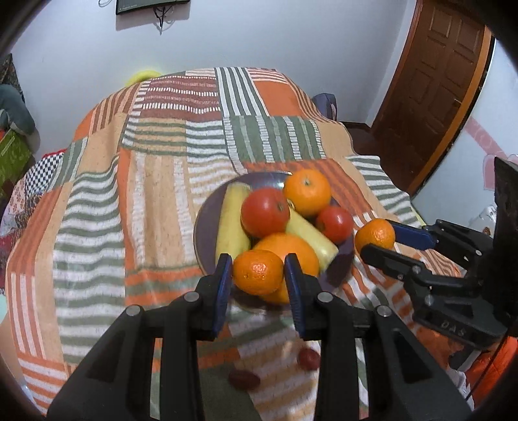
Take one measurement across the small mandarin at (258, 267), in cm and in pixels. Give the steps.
Physical size ≈ 3.0 cm
Opposite edges: (258, 249), (258, 296)
Size in pixels = 296 - 249 = 47 px
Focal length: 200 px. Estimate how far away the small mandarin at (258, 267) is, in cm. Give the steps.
Distance = focal length · physical size / size in pixels = 200 · 3.0 / 47 = 12.8 cm
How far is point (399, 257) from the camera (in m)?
0.113
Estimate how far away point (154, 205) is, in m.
0.231
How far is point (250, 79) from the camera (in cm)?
48.4
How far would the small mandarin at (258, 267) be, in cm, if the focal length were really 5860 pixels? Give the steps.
Distance = focal length · physical size / size in pixels = 5860 · 3.0 / 47 = 374.0 cm
